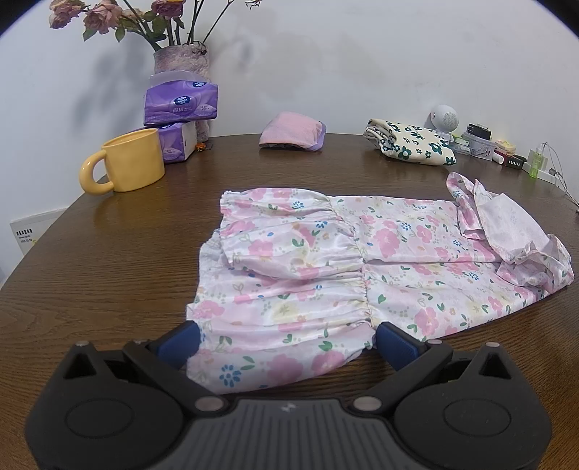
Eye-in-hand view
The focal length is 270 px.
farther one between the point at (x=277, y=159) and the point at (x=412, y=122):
The point at (x=412, y=122)
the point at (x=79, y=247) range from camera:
23.1 centimeters
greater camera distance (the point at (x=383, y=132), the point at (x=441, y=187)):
The point at (x=383, y=132)
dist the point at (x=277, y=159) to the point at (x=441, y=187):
27.5 centimeters
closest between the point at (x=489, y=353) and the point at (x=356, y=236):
The point at (x=489, y=353)
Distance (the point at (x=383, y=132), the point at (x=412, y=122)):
27.6 centimeters
